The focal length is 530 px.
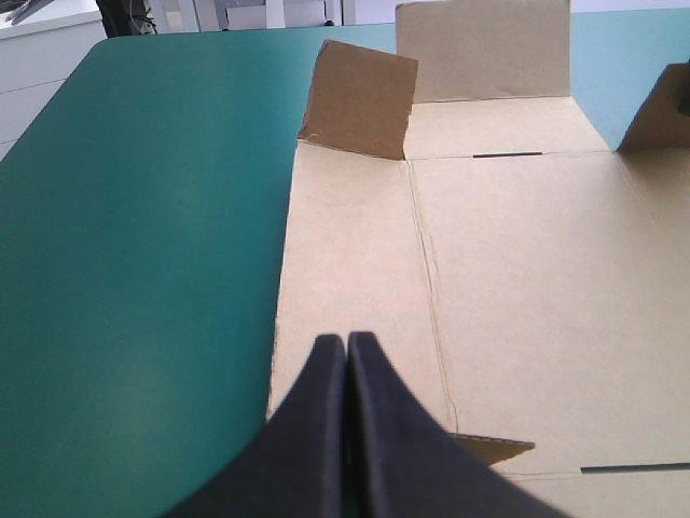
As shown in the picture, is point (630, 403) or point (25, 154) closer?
point (630, 403)

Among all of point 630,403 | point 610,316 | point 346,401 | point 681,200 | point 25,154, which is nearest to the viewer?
point 346,401

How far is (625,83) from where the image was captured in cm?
56.7

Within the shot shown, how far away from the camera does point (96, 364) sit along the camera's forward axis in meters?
0.324

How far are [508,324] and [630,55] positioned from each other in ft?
1.472

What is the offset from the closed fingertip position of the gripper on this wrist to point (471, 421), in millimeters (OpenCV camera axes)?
(68, 69, 166)

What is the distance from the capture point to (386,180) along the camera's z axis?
454mm

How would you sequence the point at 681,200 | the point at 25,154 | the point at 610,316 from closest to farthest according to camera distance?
the point at 610,316 → the point at 681,200 → the point at 25,154

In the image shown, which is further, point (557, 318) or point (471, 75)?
point (471, 75)

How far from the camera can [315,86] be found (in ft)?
1.483

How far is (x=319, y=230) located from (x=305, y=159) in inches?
3.99

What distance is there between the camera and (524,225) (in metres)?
0.404

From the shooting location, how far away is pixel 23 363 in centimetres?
32.7

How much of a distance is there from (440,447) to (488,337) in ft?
0.875

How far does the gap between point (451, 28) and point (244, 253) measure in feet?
1.086

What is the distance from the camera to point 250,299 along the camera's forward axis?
0.358m

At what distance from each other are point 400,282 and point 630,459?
161 millimetres

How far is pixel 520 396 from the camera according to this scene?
0.296 m

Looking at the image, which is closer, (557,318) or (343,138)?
(557,318)

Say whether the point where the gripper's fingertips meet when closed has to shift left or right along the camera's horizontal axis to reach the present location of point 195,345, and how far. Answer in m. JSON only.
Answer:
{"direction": "left", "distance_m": 0.091}

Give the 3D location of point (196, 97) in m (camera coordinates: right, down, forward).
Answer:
(-0.157, -0.147, 0.584)

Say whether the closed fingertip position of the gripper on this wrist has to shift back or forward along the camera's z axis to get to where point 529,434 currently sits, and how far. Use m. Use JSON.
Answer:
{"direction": "forward", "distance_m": 0.159}

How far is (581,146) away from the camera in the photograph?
48.1 cm

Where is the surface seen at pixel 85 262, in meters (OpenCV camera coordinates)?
(-0.186, 0.022, 0.392)

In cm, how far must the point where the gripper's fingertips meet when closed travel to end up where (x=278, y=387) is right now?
19.6

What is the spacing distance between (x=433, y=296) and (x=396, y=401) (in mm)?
272

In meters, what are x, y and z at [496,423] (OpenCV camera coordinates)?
(0.082, 0.101, 0.284)
